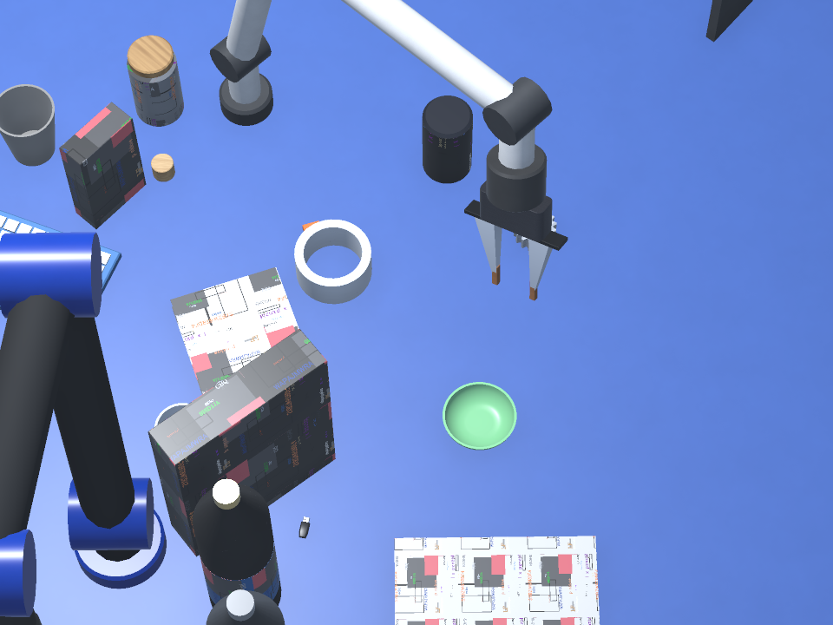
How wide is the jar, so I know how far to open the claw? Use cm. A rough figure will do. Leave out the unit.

6

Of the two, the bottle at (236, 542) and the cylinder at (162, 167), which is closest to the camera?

bottle

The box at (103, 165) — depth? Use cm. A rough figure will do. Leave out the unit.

300

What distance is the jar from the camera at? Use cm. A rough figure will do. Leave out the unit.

307

